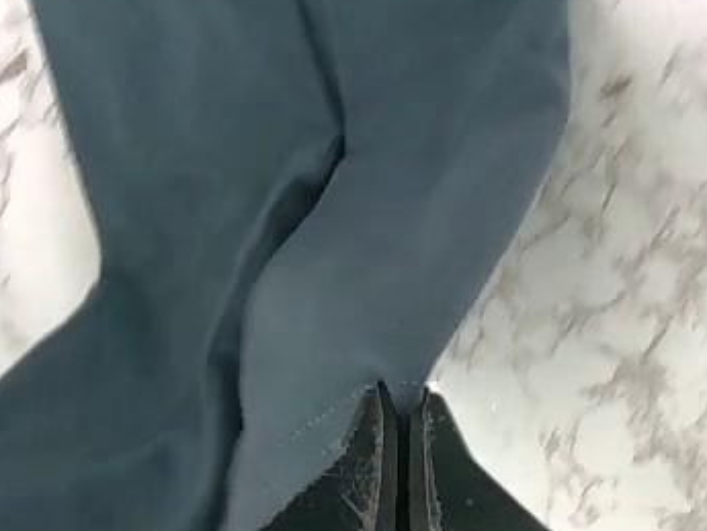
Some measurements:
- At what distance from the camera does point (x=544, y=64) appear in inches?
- 11.5in
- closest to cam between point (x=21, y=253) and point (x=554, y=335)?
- point (x=554, y=335)
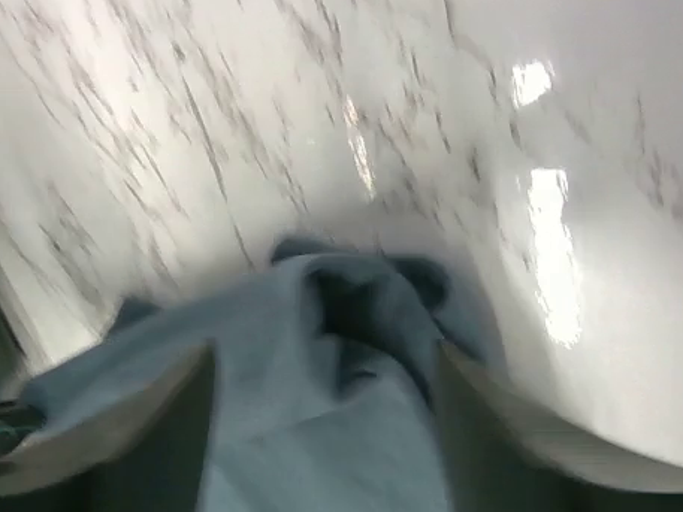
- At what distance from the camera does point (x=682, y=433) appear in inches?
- 6.9in
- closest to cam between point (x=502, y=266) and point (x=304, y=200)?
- point (x=502, y=266)
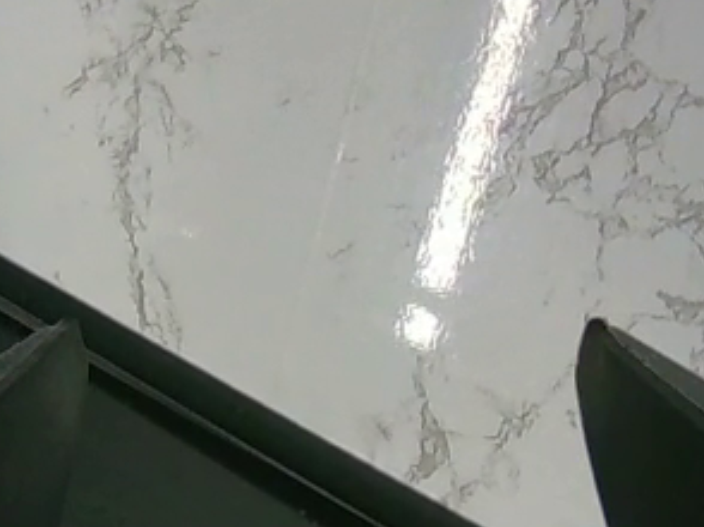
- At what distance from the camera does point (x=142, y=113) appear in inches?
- 15.6in
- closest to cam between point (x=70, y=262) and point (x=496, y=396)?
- point (x=496, y=396)
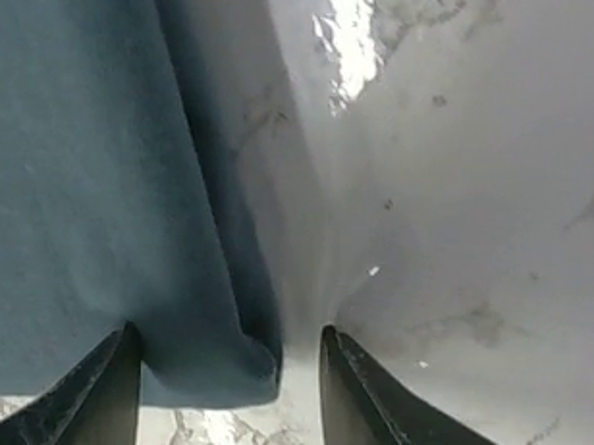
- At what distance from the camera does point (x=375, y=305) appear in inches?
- 5.6in
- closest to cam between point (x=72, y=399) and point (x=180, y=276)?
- point (x=72, y=399)
